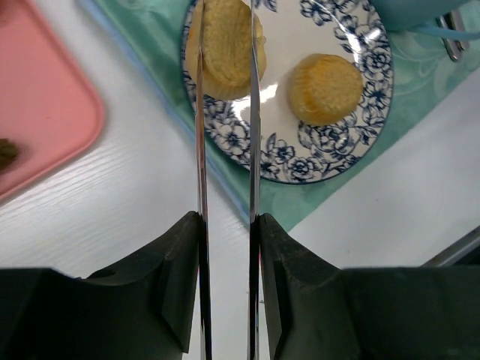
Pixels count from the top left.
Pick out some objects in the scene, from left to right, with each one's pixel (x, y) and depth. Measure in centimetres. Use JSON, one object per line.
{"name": "brown food piece", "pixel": [9, 151], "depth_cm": 20.6}
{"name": "pink tray", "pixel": [49, 107], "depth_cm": 22.8}
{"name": "blue floral plate", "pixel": [292, 151], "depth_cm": 28.3}
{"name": "green cloth napkin", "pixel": [424, 74], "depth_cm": 33.8}
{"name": "metal utensil", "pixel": [451, 46], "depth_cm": 34.7}
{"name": "metal utensil", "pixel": [454, 19], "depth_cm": 34.4}

